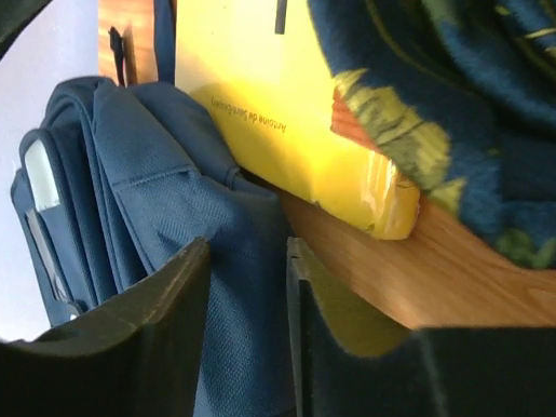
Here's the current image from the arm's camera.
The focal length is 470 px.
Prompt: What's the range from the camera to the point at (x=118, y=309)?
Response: 8.7 centimetres

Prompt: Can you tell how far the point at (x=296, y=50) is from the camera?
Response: 14.5 centimetres

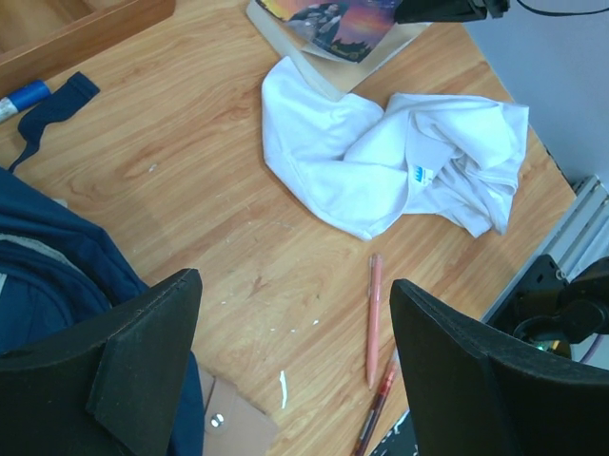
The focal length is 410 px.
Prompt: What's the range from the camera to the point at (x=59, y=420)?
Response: 6.2 centimetres

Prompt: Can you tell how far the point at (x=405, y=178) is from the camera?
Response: 46.6 centimetres

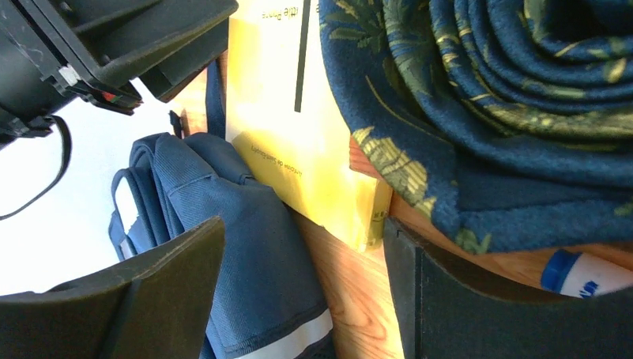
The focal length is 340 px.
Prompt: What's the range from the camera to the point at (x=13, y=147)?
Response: 36.1 centimetres

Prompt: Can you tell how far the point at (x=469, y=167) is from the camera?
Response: 6.1 centimetres

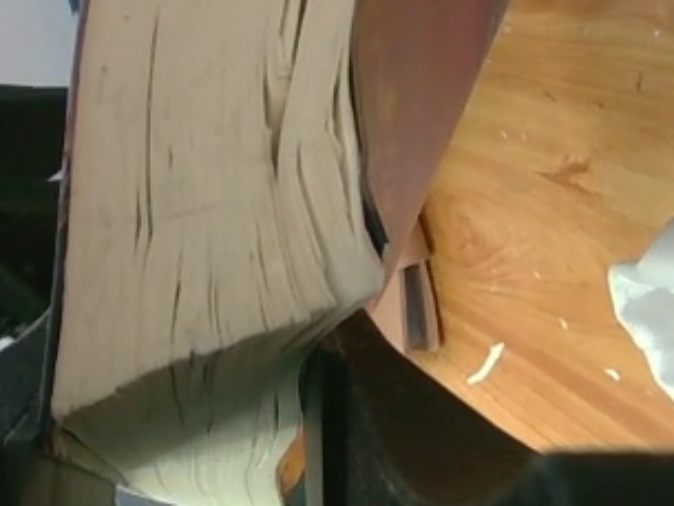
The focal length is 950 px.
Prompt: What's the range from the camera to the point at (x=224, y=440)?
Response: 12.6 centimetres

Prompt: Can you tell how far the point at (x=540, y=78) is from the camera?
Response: 34.9 centimetres

